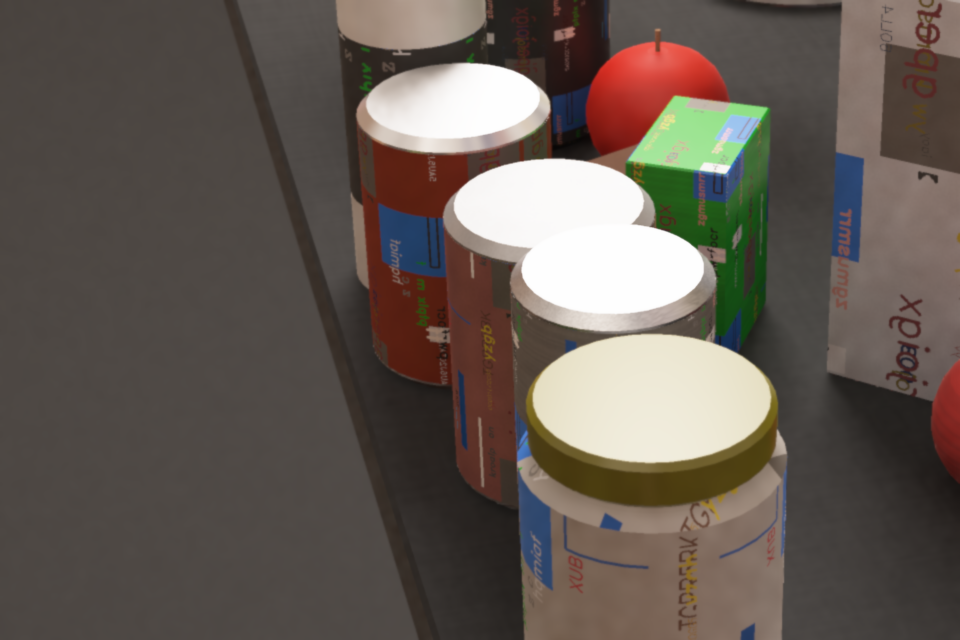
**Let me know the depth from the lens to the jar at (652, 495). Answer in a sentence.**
The distance from the camera to the jar at (652, 495) is 637 mm.

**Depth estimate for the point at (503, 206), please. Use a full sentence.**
The camera's distance to the point at (503, 206) comes out to 814 mm.

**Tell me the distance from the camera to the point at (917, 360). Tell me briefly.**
The depth at the point at (917, 360) is 891 mm.

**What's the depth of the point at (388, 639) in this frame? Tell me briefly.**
The point at (388, 639) is at a depth of 2138 mm.

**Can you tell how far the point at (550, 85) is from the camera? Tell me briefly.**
The depth at the point at (550, 85) is 1071 mm.

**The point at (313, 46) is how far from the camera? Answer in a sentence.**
Relative to the camera, the point at (313, 46) sits at a depth of 1209 mm.

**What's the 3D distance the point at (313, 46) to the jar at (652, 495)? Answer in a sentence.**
Measured in 3D, the distance from the point at (313, 46) to the jar at (652, 495) is 617 mm.

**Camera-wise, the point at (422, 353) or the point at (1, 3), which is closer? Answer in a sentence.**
Of the point at (1, 3) and the point at (422, 353), the one nearer the lens is the point at (422, 353).

